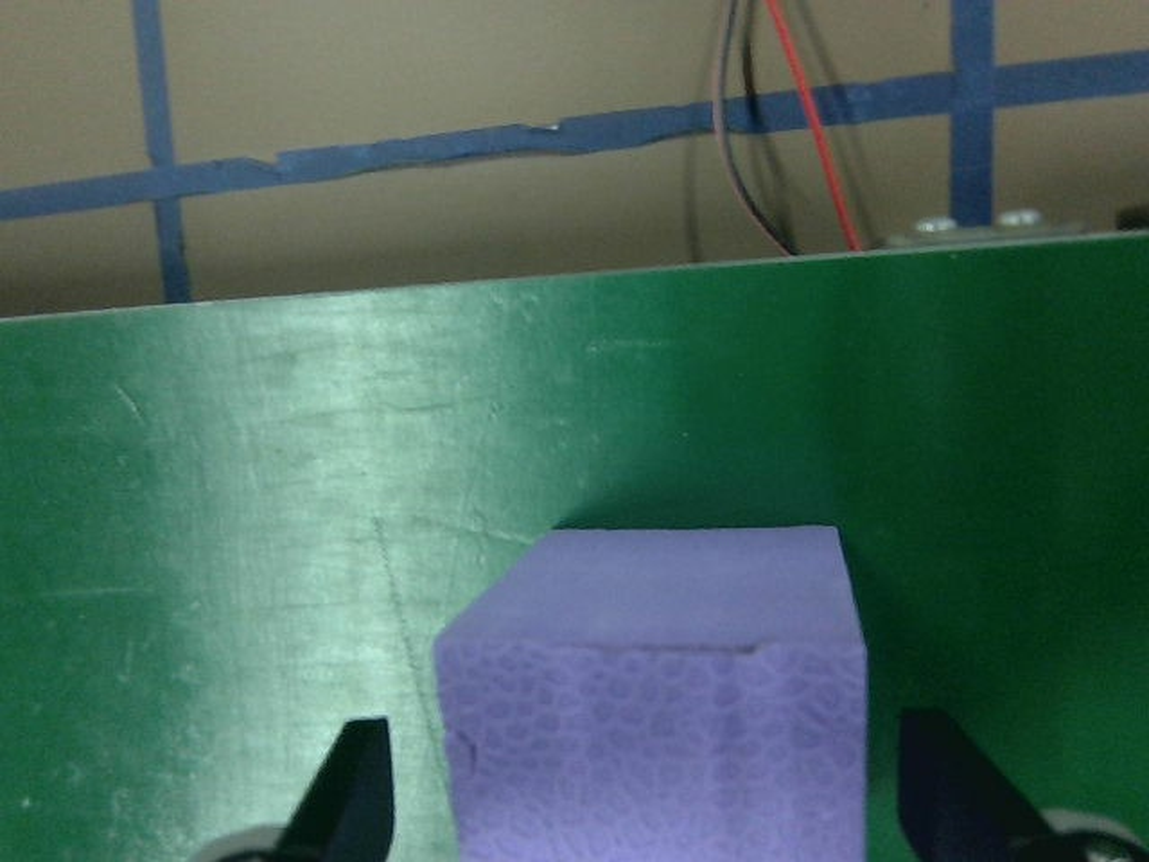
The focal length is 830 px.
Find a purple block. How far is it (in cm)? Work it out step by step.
Location: (654, 699)
Edge pixels: (438, 694), (868, 694)
Span in the image = 868 - 438 = 430 px
Real span ~ 6.4 cm
Distance = focal length * real span / span in the image = 830 * 6.4 / 430 = 12.4 cm
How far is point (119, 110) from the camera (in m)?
0.268
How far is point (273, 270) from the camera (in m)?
0.263
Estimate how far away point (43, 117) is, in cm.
27.6
